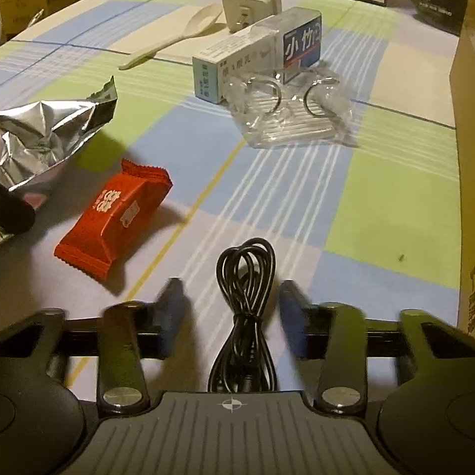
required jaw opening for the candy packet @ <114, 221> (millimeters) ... 29
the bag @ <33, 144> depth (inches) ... 7
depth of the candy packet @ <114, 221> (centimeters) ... 17
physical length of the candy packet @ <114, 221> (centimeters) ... 7
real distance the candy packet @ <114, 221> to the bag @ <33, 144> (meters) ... 0.07
